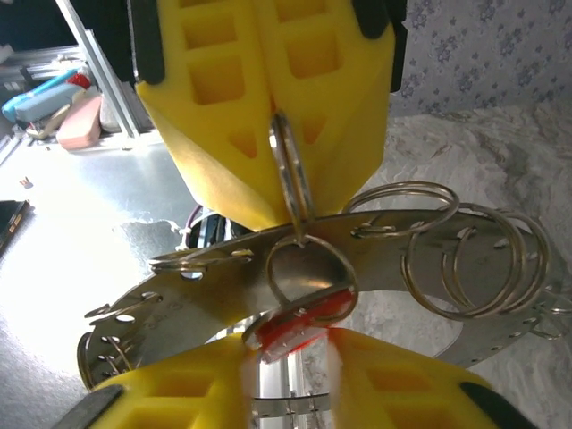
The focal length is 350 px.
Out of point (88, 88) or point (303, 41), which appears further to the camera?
point (88, 88)

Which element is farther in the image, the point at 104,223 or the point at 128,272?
the point at 104,223

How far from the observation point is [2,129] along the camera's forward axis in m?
0.743

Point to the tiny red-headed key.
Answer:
(299, 330)

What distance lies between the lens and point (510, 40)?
62.4 centimetres

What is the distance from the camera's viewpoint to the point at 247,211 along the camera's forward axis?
7.0 cm

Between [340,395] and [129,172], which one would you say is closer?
[340,395]

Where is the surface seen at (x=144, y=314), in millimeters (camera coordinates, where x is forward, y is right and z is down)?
(77, -32, 22)

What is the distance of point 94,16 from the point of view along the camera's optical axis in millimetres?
100

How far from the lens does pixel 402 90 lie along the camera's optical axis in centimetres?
68.3

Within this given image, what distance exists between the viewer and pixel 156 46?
69mm

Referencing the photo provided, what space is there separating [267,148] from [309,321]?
0.039 m

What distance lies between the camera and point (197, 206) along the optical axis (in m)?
0.525

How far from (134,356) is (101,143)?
2.316 ft

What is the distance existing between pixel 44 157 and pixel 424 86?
0.753 metres

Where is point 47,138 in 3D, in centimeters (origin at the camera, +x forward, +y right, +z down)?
(72.1, -49.9, -15.8)

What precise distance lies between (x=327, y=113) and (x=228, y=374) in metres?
0.054

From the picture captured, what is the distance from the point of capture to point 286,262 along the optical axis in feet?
0.227
